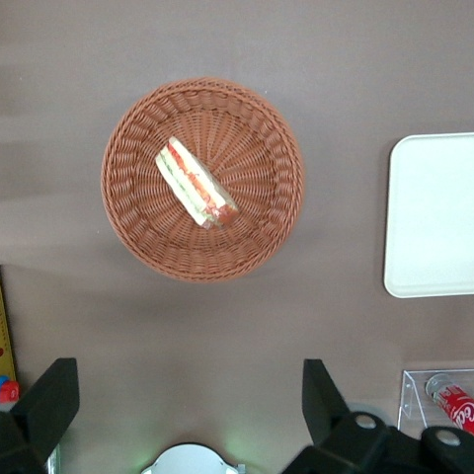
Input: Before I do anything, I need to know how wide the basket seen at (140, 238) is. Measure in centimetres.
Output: 29.2
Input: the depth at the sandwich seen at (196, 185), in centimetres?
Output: 50.6
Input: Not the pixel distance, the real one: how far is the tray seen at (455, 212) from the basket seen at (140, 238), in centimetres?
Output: 50.8
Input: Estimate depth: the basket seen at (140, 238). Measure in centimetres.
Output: 59.3
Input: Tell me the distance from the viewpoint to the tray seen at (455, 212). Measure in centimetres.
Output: 61.8
